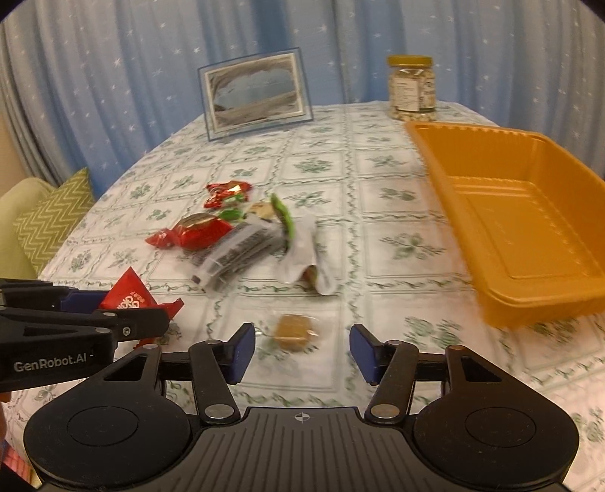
Where along the depth axis is the point at (188, 58), counting from the camera, in inches? Number only.
25.3
What is the distance between the point at (367, 290) and the point at (289, 52), measured point to point, in inches? Number only.
20.7
Please compute the straight-line distance between the point at (241, 482) and the point at (525, 117). (in inches) Number only.
41.2
What's the distance to the point at (78, 360) from the camera position, in inches? Number only.
3.2
Do you think the point at (248, 246) or the point at (289, 52) is closer to the camera?
point at (248, 246)
How far away from the viewer does the point at (241, 482) sit, in inches? Number only.
1.5
What's the as-the-crow-flies distance from the point at (188, 58) to the point at (78, 360), in inches? Number only.
35.3
Need depth of the point at (367, 290) from the camera. (in inches) Number only.
7.8
